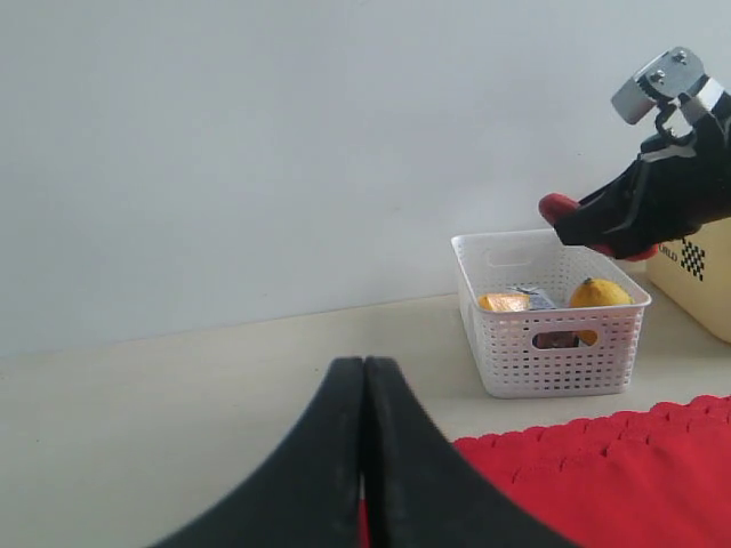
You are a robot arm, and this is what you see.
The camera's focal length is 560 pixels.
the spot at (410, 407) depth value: 9 cm
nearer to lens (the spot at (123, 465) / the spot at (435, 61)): the spot at (123, 465)
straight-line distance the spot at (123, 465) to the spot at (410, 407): 40 cm
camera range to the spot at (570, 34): 55 cm
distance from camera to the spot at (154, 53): 52 cm
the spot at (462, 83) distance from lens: 56 cm
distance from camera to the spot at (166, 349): 59 cm
